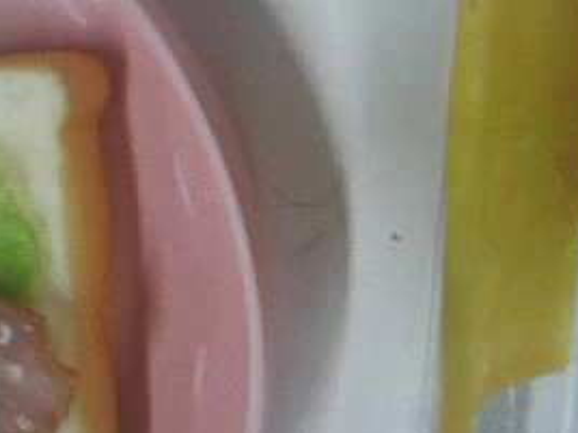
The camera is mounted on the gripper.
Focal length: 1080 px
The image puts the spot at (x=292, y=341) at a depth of 0.238 m.
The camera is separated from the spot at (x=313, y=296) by 0.234 m.
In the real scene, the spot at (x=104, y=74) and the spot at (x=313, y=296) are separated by 0.064 m, point to point.
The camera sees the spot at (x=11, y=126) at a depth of 0.215 m.
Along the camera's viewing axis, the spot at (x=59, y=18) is 0.223 m out.
